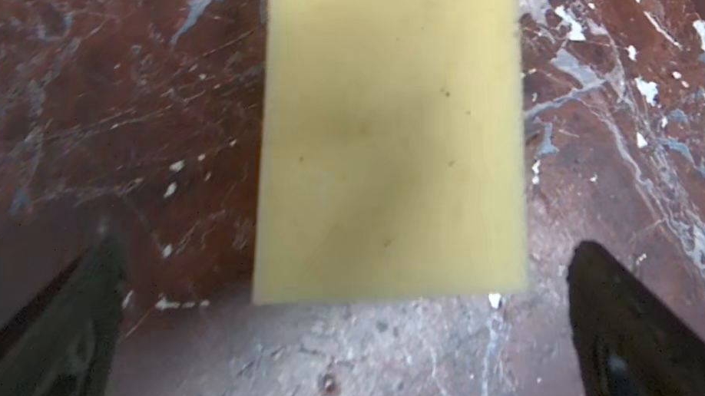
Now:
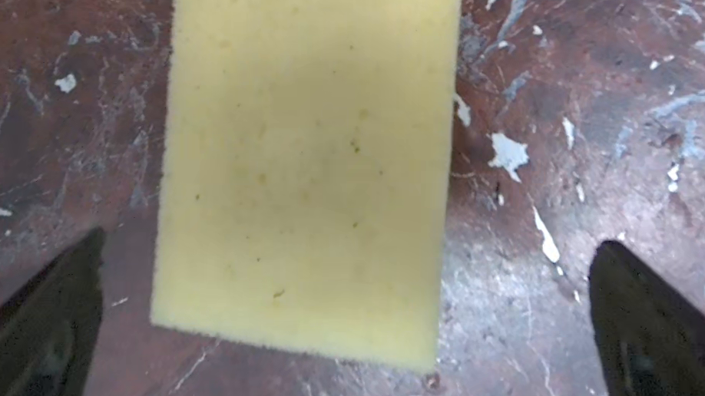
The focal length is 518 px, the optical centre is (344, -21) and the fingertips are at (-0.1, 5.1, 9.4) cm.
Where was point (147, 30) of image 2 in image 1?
[58, 19]
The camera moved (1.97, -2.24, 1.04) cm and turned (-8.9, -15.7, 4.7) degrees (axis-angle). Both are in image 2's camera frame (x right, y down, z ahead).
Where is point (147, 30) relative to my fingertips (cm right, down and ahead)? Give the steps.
Match in image 1: (58, 19)
Lens distortion: small
Corrected for the turn = (58, 19) rotated by (8.9, 15.7, -4.7) degrees = (224, -47)
Disparity in x = 224 − 147 = 77 px
Pixels from centre = 224 − 344 = -120 px
Depth = (focal length × move right − pixels from centre × move ahead) / disparity = (518 × 1.97 − (-120) × 1.04) / 77 = (1020.46 − (-124.8)) / 77 = 1145.26 / 77 = 14.9 cm
Right of the camera = (x − centre x) × depth / focal length = (147 − 344) × 14.9 / 518 = -5.7 cm
Down from the camera = (y − centre y) × depth / focal length = (30 − (-21)) × 14.9 / 518 = 1.5 cm
Offset = (right, down, depth) − fingertips = (-5.7, 1.5, 14.9) − (-0.1, 5.1, 9.4) = (-5.6, -3.6, 5.5) cm
Is that point where the fingertips would close? no
